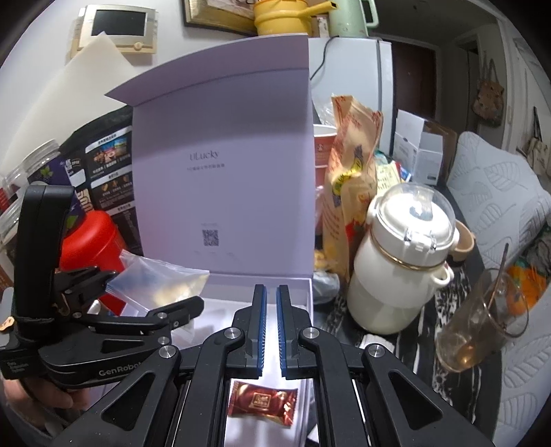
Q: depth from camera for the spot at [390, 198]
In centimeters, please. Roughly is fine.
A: 16 cm.
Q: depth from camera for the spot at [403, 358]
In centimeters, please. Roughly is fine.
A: 18 cm.
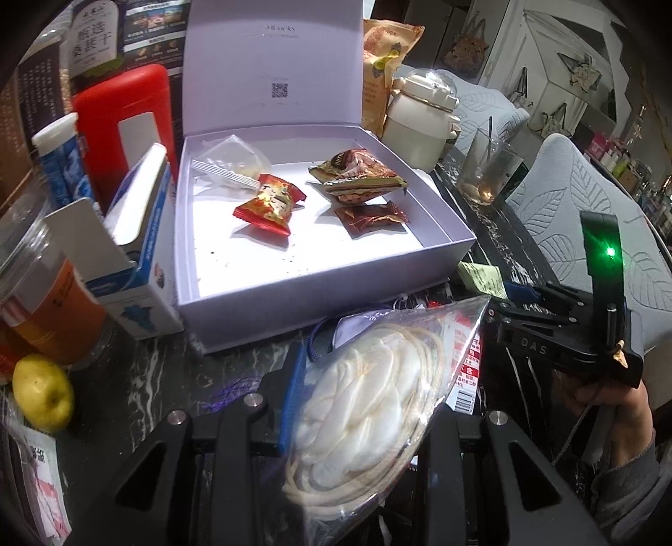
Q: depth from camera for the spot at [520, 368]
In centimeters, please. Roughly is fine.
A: 19 cm.
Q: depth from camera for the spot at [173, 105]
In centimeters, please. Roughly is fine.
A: 20 cm.
